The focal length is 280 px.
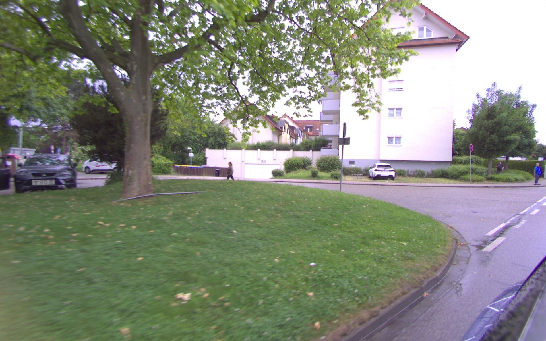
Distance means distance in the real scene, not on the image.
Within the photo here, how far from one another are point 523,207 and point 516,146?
2464cm

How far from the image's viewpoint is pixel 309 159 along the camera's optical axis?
113ft

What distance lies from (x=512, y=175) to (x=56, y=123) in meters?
38.8

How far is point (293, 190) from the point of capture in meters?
8.92

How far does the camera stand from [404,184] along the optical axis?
67.9 ft

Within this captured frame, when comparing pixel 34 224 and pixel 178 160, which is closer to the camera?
pixel 34 224

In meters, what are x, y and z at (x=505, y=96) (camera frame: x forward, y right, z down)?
(23.45, 19.59, -5.63)

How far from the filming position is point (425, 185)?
804 inches

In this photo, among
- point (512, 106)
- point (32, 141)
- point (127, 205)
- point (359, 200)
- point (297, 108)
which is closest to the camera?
point (127, 205)

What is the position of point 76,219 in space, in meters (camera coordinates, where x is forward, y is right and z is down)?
(4.44, -3.03, 0.79)

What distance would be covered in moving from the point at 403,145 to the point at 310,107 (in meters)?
22.1

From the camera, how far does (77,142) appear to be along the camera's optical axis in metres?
12.7

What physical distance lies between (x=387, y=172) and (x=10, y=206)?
24033mm

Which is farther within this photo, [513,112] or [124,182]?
[513,112]

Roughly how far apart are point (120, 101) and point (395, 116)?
1114 inches

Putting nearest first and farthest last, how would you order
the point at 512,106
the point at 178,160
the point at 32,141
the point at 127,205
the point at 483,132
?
1. the point at 127,205
2. the point at 483,132
3. the point at 512,106
4. the point at 178,160
5. the point at 32,141

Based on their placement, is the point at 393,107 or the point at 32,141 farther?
the point at 32,141

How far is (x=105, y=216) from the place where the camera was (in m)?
4.83

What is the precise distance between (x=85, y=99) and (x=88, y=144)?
102 inches

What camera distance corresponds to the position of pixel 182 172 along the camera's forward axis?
28416 mm

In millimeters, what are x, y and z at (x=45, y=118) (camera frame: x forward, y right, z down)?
(23293, -18470, -3842)

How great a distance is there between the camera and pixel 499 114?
24068 mm

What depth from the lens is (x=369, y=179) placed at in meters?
24.0
